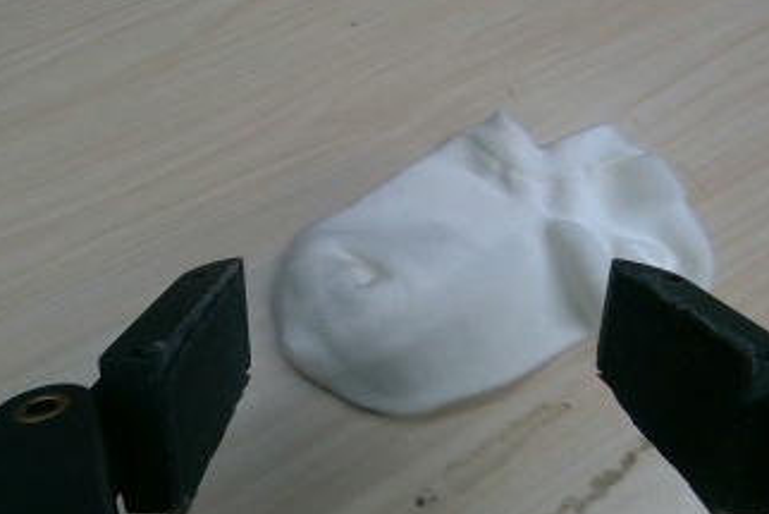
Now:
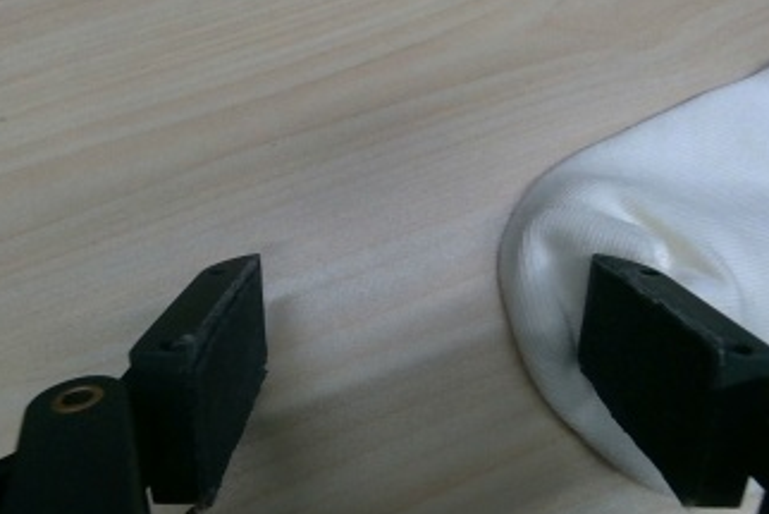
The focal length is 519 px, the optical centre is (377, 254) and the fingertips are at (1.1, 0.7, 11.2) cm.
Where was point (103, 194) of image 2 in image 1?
[19, 269]
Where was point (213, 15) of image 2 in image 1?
[90, 135]
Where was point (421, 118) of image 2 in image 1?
[241, 191]
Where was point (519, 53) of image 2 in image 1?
[307, 140]
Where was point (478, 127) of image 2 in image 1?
[279, 194]
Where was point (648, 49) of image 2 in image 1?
[392, 128]
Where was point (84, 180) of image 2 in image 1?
[4, 261]
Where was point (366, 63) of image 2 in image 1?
[202, 158]
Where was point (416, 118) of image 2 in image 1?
[237, 192]
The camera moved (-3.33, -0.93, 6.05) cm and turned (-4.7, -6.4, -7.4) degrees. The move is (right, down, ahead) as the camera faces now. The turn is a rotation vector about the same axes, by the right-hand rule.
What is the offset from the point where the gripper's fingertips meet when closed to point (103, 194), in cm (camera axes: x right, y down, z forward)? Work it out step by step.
Same point in image 1: (19, 269)
Lens distortion: small
Corrected for the turn = (19, 269) rotated by (4.7, 6.4, 7.4) degrees = (101, 187)
Shift in y = 187 - 194 = -7 px, too small to triangulate
Depth by eye ~ 11.8 cm
Right of the camera = (x - centre x) * depth / focal length = (103 - 377) * 11.8 / 519 = -6.2 cm
Down from the camera = (y - centre y) * depth / focal length = (194 - 254) * 11.8 / 519 = -1.4 cm
Offset = (right, down, depth) - fingertips = (-6.2, -1.4, 11.8) - (1.1, 0.7, 11.2) = (-7.3, -2.1, 0.6) cm
If I closed now, would that point be between the fingertips? no
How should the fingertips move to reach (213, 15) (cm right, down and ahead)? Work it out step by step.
Same point in image 1: (90, 135)
Lens distortion: small
Corrected for the turn = (90, 135) rotated by (4.7, 6.4, 7.4) degrees = (175, 65)
Shift in y = 65 - 15 = 50 px
Pixels from centre = 65 - 254 = -189 px
Depth = (focal length * move down - pixels from centre * move ahead) / shift = (519 * (-0.93) - (-189) * 6.05) / 50 = (-482.67 - (-1143.45)) / 50 = 660.78 / 50 = 13.2 cm
Right of the camera = (x - centre x) * depth / focal length = (213 - 377) * 13.2 / 519 = -4.2 cm
Down from the camera = (y - centre y) * depth / focal length = (15 - 254) * 13.2 / 519 = -6.1 cm
Offset = (right, down, depth) - fingertips = (-4.2, -6.1, 13.2) - (1.1, 0.7, 11.2) = (-5.3, -6.8, 2.0) cm
If I closed now, would that point be between the fingertips? no
